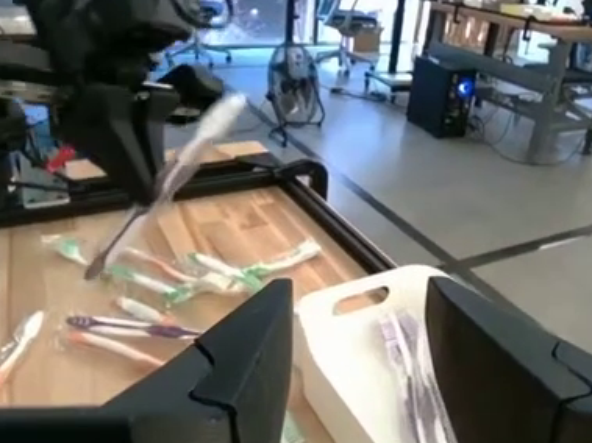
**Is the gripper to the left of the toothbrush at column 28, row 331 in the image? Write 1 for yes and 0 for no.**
0

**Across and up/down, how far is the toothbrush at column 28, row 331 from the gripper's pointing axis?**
left by 266 millimetres; down by 192 millimetres

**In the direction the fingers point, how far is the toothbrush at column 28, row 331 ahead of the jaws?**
280 millimetres

